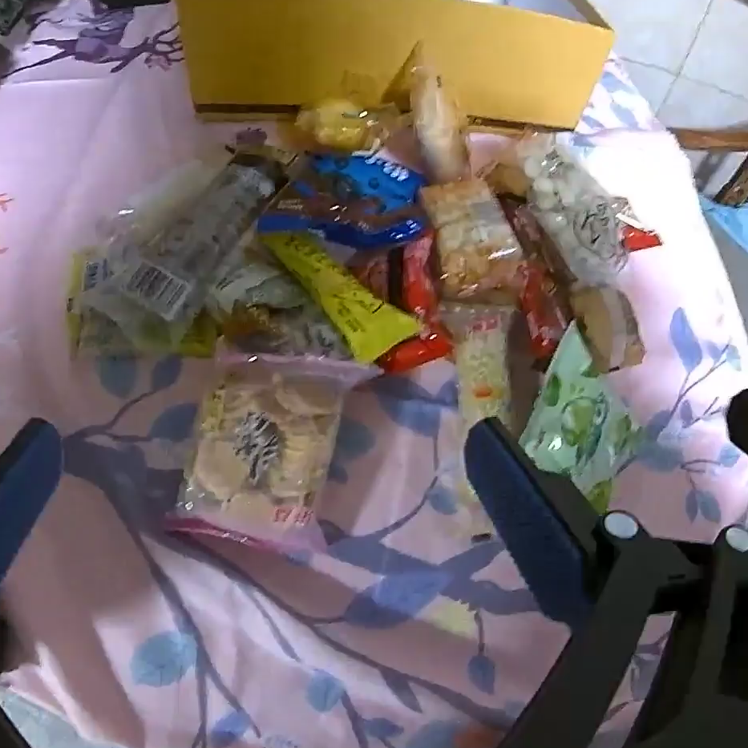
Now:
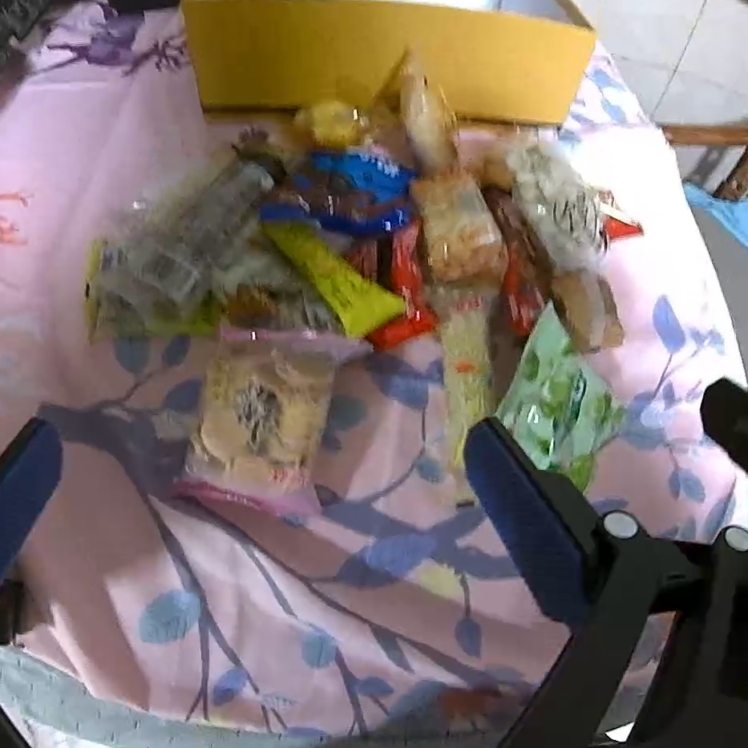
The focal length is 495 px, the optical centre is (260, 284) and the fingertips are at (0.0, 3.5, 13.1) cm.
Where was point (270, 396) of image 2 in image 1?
[271, 426]
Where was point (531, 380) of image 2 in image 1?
[553, 405]
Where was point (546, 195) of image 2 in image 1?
[565, 204]
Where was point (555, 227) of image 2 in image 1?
[575, 239]
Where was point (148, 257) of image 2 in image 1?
[136, 270]
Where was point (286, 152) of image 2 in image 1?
[286, 155]
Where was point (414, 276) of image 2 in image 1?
[427, 293]
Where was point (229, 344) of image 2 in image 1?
[226, 368]
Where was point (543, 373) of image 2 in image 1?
[565, 397]
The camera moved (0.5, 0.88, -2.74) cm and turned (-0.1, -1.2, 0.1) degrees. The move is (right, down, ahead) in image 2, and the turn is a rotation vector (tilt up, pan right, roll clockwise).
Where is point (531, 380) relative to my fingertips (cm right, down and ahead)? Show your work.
In image 1: (553, 405)
Lens distortion: too large to triangulate
Depth: about 24.6 cm
Right of the camera: about 15.4 cm
Down from the camera: about 5.5 cm
Offset = (right, down, depth) - fingertips = (15.4, 5.5, 24.6) - (0.0, 3.5, 13.1) = (15.4, 2.0, 11.5) cm
Between the fingers? no
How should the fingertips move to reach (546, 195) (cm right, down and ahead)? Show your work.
In image 1: (565, 204)
Lens distortion: too large to triangulate
Depth: about 28.8 cm
Right of the camera: about 19.2 cm
Down from the camera: about -6.0 cm
Offset = (right, down, depth) - fingertips = (19.2, -6.0, 28.8) - (0.0, 3.5, 13.1) = (19.2, -9.5, 15.7) cm
Between the fingers? no
